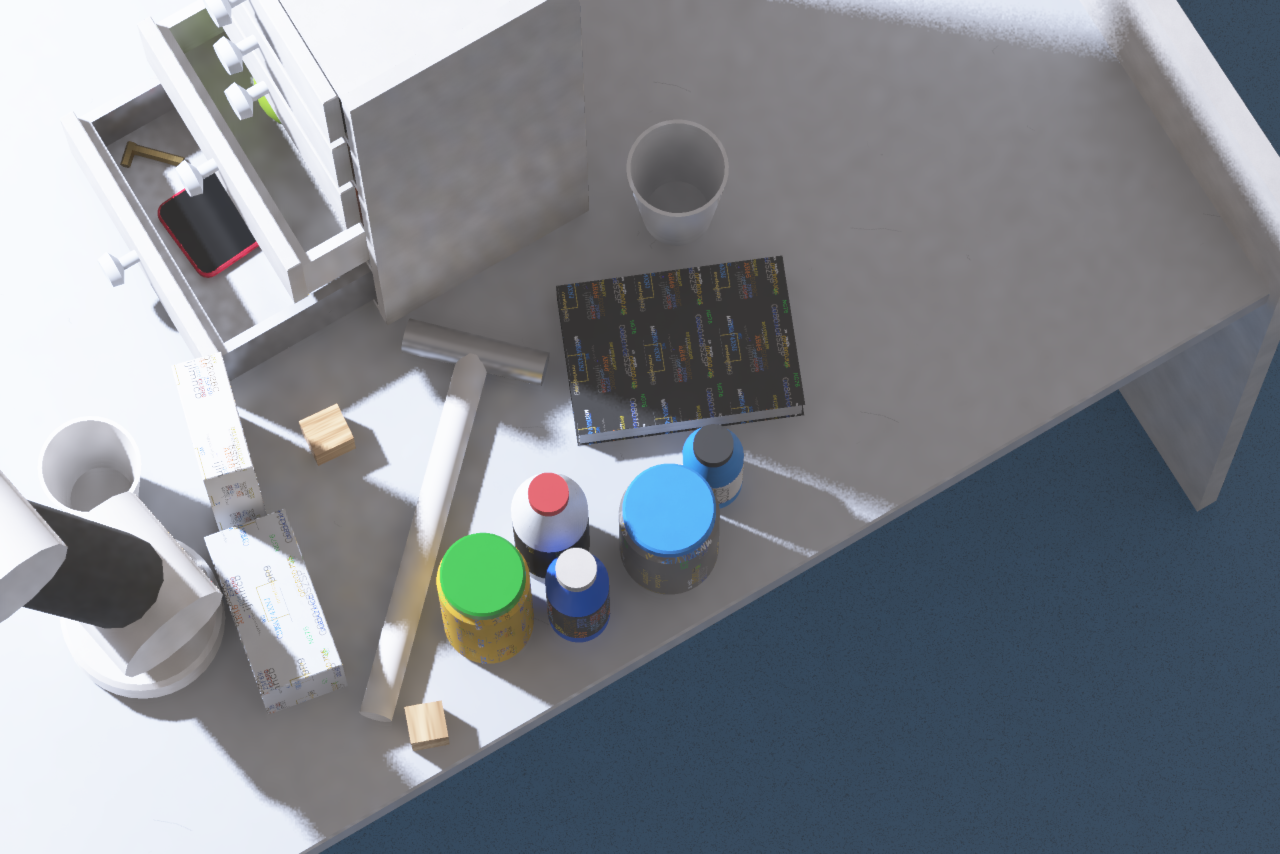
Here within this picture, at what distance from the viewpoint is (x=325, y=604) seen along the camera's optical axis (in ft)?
13.30

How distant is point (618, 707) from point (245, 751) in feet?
2.36

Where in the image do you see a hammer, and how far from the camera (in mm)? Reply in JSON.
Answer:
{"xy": [438, 487], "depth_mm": 4050}

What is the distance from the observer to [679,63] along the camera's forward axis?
4.17m

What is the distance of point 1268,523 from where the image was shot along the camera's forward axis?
472.8cm

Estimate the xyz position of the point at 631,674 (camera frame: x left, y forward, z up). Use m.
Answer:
(0.007, 4.694, -0.217)

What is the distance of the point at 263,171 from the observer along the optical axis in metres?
4.02

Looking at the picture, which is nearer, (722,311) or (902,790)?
(722,311)

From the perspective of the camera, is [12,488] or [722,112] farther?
[722,112]

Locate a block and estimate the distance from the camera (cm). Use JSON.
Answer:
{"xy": [327, 434], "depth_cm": 405.6}

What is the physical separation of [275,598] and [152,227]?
302mm

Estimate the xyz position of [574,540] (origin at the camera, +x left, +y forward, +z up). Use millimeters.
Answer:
(48, 3953, -84)

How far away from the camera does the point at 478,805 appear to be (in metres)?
4.66

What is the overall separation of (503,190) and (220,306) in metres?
0.27

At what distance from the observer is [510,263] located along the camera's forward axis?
13.527ft

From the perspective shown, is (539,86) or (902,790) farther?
(902,790)

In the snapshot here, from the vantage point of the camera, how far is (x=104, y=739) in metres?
4.03

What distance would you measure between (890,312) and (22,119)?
0.69 metres

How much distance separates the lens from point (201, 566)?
402.5cm
